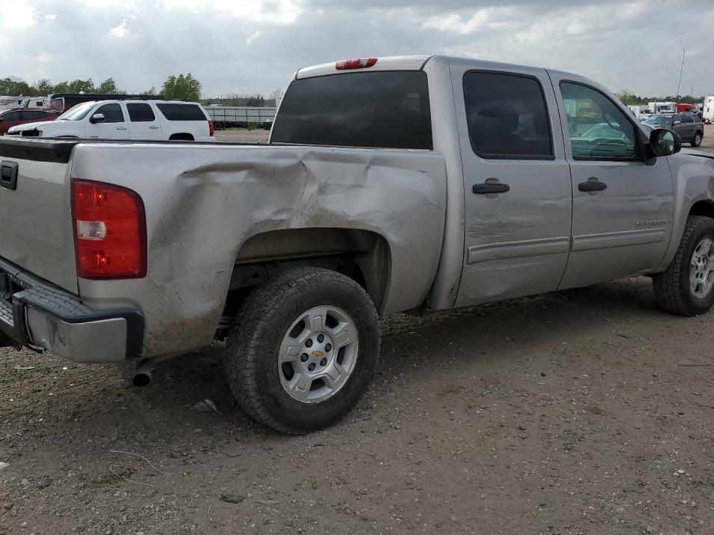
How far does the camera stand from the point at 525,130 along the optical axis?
4770 millimetres

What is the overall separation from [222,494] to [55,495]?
712 mm

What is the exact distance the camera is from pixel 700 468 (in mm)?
3608

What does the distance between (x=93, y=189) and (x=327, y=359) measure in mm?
1449

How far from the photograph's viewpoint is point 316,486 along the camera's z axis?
3.36m

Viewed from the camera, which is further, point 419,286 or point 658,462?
point 419,286

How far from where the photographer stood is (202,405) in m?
4.13

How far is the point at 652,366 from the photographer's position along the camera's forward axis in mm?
4988

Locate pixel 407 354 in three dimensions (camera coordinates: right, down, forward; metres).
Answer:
(0.33, 0.58, 5.08)

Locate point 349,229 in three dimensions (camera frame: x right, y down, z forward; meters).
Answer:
(-0.04, -0.20, 3.97)

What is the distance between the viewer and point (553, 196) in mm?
4778

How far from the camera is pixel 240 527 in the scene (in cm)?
304

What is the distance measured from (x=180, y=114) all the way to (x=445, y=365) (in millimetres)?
19325

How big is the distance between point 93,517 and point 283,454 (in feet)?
3.01

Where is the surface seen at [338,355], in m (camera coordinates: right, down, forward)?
(-0.10, 0.46, 3.93)

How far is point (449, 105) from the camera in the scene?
4342mm

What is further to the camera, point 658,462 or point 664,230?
point 664,230

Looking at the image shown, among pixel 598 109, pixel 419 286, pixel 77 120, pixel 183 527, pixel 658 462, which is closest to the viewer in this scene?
pixel 183 527

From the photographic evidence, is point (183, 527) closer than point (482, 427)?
Yes

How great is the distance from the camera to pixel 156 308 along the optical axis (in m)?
3.25

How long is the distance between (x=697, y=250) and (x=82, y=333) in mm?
4903

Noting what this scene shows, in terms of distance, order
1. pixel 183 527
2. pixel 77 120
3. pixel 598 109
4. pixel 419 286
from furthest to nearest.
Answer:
pixel 77 120
pixel 598 109
pixel 419 286
pixel 183 527

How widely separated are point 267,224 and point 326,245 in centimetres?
62
